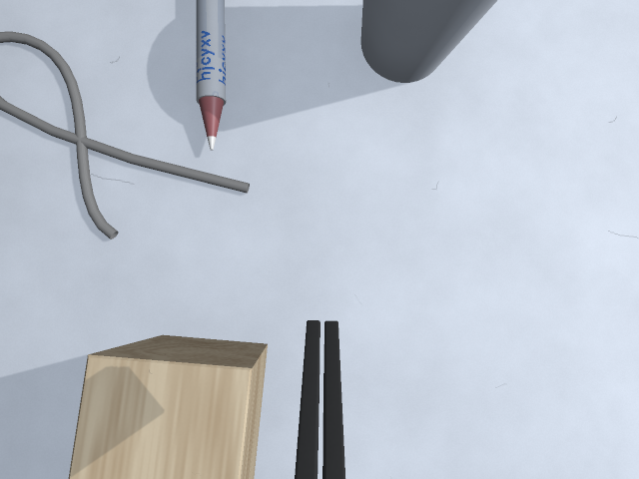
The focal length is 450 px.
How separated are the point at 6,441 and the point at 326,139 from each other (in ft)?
0.789

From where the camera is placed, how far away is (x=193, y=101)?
0.267 metres

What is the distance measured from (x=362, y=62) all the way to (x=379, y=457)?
23.1 cm

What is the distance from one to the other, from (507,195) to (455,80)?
3.07 inches

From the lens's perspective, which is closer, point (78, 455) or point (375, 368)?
point (78, 455)

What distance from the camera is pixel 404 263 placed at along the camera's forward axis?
260 millimetres

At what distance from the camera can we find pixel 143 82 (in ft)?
0.874

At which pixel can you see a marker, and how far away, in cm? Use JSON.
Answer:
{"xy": [211, 64], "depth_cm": 25.3}

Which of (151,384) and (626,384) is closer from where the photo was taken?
(151,384)

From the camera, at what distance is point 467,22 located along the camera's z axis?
20.7cm

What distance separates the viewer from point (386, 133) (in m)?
0.270

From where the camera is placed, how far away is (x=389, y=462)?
245 mm

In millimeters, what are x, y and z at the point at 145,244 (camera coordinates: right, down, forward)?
(-99, 3, 254)

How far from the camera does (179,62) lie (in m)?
0.269

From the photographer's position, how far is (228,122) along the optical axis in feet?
0.872

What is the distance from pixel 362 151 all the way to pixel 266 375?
0.142 metres

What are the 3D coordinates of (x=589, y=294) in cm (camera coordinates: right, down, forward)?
(15.9, 3.3, 26.3)

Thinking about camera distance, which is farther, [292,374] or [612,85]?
[612,85]
